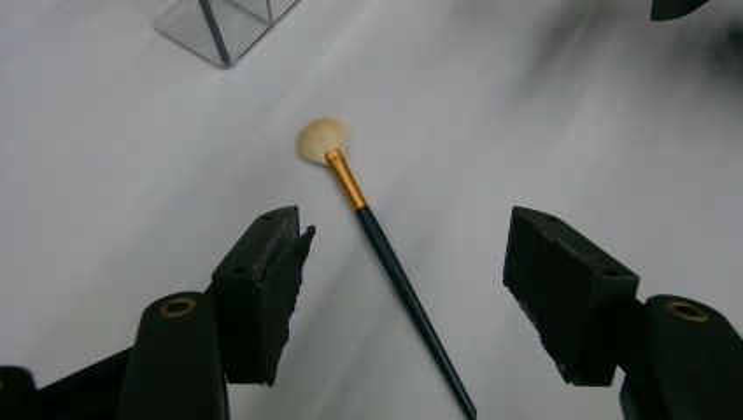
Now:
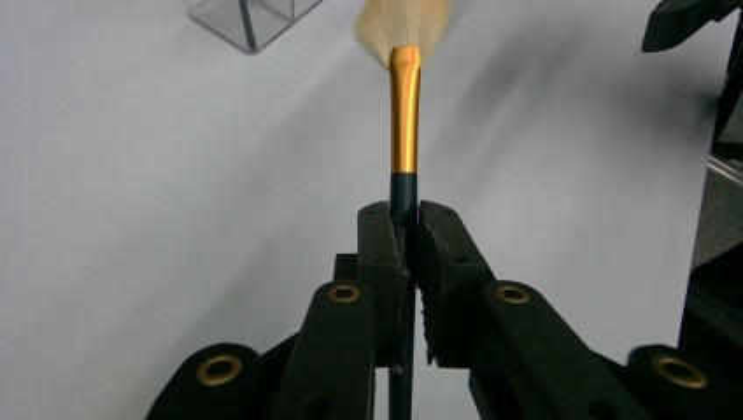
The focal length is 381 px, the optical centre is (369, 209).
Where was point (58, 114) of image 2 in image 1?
[13, 161]
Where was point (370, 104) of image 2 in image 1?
[364, 119]
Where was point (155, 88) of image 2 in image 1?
[118, 120]
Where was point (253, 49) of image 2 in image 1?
[227, 63]
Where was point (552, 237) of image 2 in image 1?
hidden
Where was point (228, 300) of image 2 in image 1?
hidden
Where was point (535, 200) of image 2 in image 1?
hidden
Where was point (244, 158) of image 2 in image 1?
[220, 198]
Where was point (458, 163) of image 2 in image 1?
[469, 186]
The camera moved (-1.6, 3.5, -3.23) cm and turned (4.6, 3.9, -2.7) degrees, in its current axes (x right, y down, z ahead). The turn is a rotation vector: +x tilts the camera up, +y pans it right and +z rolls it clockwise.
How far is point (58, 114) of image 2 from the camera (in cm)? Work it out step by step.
Match in image 1: (13, 161)
Lens distortion: small
Corrected for the turn = (13, 161) rotated by (-4.6, -3.9, 2.7) degrees = (-33, 171)
Disparity in x = -33 - 58 = -91 px
Pixels from centre = -33 - 369 = -402 px
Depth = (focal length * move right - pixels from centre * move ahead) / disparity = (381 * (-1.6) - (-402) * (-3.23)) / (-91) = (-609.6 - 1298.46) / (-91) = -1908.06 / (-91) = 21.0 cm
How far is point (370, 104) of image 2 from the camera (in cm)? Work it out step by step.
Match in image 1: (364, 119)
Lens distortion: small
Corrected for the turn = (364, 119) rotated by (-4.6, -3.9, 2.7) degrees = (342, 150)
Disparity in y = 150 - 104 = 46 px
Pixels from centre = 150 - 209 = -59 px
Depth = (focal length * move down - pixels from centre * move ahead) / disparity = (381 * 3.5 - (-59) * (-3.23)) / 46 = (1333.5 - 190.57) / 46 = 1142.93 / 46 = 24.8 cm
